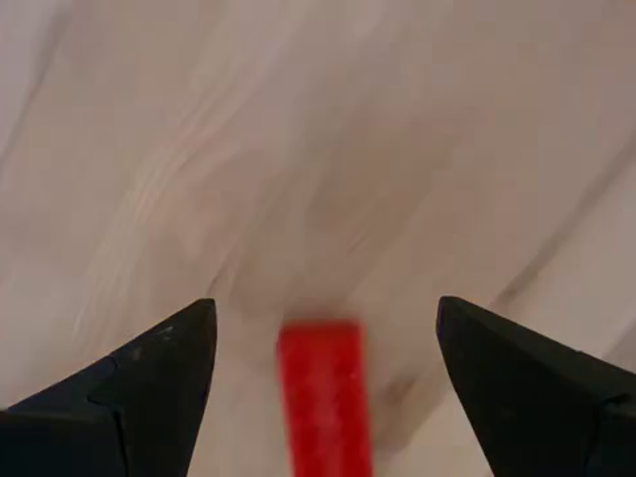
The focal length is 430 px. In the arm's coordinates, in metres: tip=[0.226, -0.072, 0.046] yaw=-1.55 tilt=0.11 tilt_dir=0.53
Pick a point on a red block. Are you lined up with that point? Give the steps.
Red block: at (322, 396)
Going straight down, the gripper lands at: (322, 254)
Gap right in the picture ~ 0.001 m
Gap up in the picture ~ -0.051 m
Picture right, in the arm's axes = (cos(yaw), sin(yaw)) = (cos(-1.55), sin(-1.55)) = (0.021, -1.000)
Picture up, in the arm's axes = (-sin(yaw), cos(yaw)) = (1.000, 0.021)
Move = gap right * picture right + gap up * picture up = 0.001 * (0.021, -1.000) + (-0.051) * (1.000, 0.021) = (-0.051, -0.002) m
Target = tip + move = (0.226, -0.072) + (-0.051, -0.002) = (0.175, -0.074) m
Length of the move = sqrt((-0.051)**2 + (-0.002)**2) = 0.051 m
Lined up (within 0.02 m)? 0.051 >= 0.02, so no
